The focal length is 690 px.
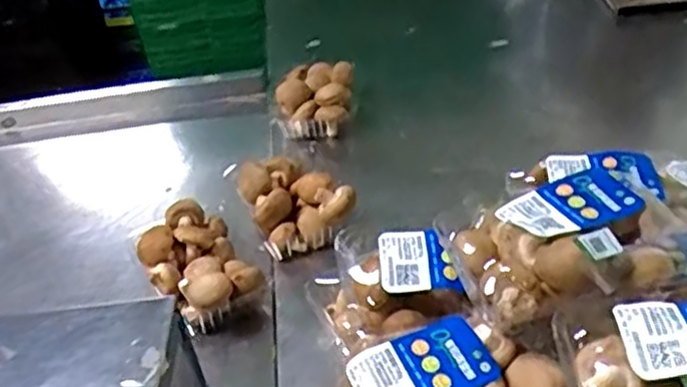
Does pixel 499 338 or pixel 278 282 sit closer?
pixel 499 338

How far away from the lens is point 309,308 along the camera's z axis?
70.1 centimetres

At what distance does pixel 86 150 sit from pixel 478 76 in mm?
774

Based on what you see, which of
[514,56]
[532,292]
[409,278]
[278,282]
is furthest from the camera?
[514,56]

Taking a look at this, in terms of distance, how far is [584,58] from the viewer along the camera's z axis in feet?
4.612

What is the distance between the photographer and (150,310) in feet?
1.708

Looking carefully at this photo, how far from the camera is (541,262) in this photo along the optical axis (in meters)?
0.501

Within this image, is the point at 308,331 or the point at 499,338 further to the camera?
the point at 308,331

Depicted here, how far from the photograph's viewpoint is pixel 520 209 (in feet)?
1.745

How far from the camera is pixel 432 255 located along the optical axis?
58.4cm

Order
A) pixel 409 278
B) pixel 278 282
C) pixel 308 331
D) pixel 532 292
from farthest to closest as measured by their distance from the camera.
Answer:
pixel 278 282 > pixel 308 331 > pixel 409 278 > pixel 532 292

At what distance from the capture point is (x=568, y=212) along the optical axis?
20.50 inches

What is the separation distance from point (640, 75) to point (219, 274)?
952 mm

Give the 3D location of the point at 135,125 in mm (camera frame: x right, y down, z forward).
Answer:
(-345, -112, 1148)

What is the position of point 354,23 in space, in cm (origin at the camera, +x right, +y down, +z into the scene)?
(2.0, -32.9, 133.8)

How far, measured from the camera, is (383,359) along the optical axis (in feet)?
1.623

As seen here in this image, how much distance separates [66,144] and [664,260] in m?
0.943

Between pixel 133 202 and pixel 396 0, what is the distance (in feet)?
2.320

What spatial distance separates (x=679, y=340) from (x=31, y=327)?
17.77 inches

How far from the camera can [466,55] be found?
149.2cm

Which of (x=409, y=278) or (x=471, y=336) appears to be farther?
(x=409, y=278)

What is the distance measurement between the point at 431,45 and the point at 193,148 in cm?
59.6

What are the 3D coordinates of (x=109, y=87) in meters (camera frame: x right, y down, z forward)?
(-0.387, -0.175, 1.142)
